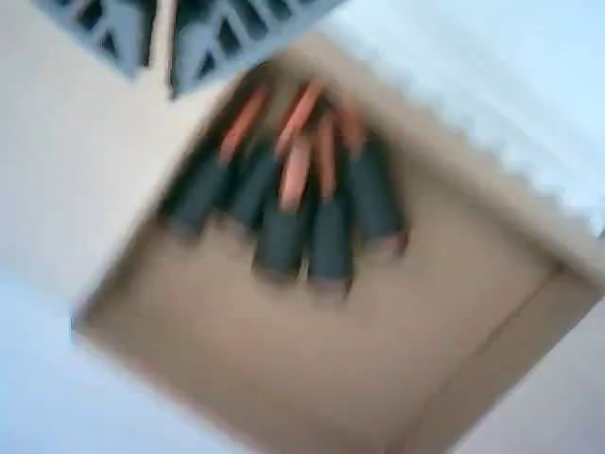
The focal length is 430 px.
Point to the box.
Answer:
(454, 312)

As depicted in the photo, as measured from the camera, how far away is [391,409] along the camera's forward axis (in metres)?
0.336
